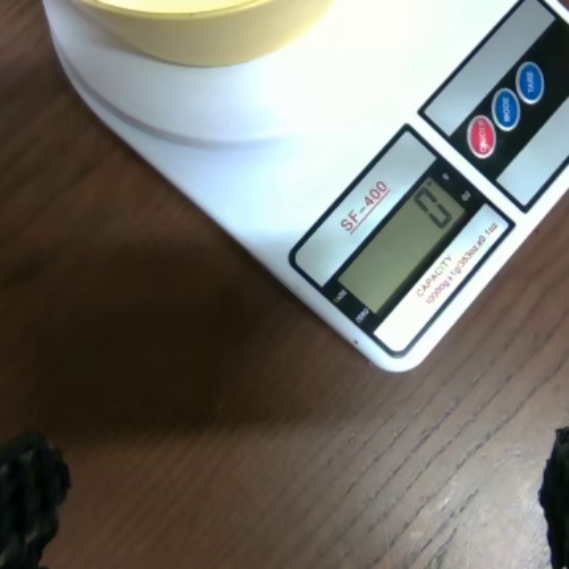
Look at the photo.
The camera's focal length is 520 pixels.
To move the pale yellow bowl @ (195, 32) off the picture by the shortest route, should it be slid left or right?
=> Left
When shrinking the frame from the left edge only, which survives the crop longest, the display or the blue MODE button @ (531, 76)?
=> The blue MODE button
Which object has less sideways clearance from the picture's right border, the display or the blue MODE button @ (531, 76)?
=> The blue MODE button
